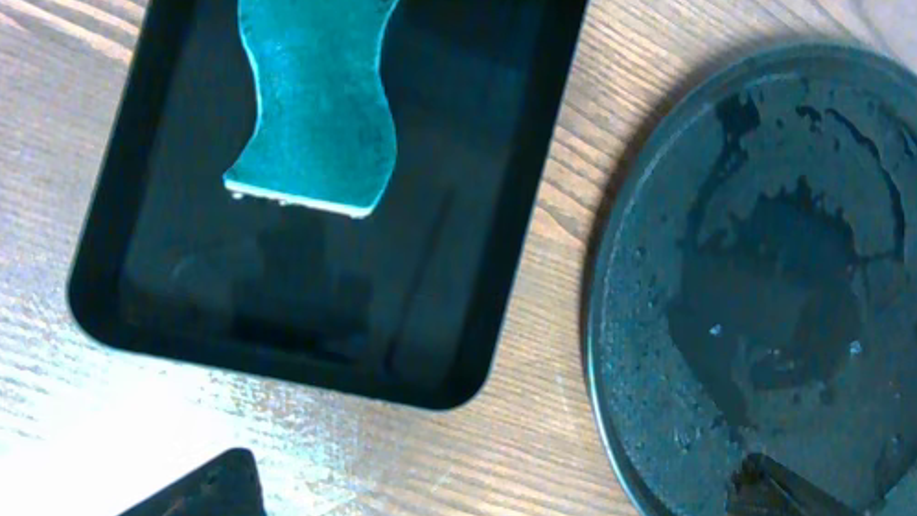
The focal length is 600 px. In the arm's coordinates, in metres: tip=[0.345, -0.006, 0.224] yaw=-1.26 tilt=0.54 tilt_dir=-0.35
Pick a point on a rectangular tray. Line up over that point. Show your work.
Rectangular tray: at (278, 290)
Where the gripper would land: (342, 321)
Gap right in the picture ≈ -0.030 m
Gap up in the picture ≈ 0.017 m
Picture right, in the arm's axes = (cos(yaw), sin(yaw)) = (cos(-1.26), sin(-1.26)) = (0.306, -0.952)
Picture up, in the arm's axes = (-sin(yaw), cos(yaw)) = (0.952, 0.306)
Move = gap right × picture right + gap up × picture up = -0.030 × (0.306, -0.952) + 0.017 × (0.952, 0.306) = (0.007, 0.034) m
New position = tip + move = (0.345, -0.006) + (0.007, 0.034) = (0.352, 0.028) m
Distance to move = √(0.007² + 0.034²) = 0.035 m
Lined up already (within 0.02 m)? 0.035 ≥ 0.02, so no
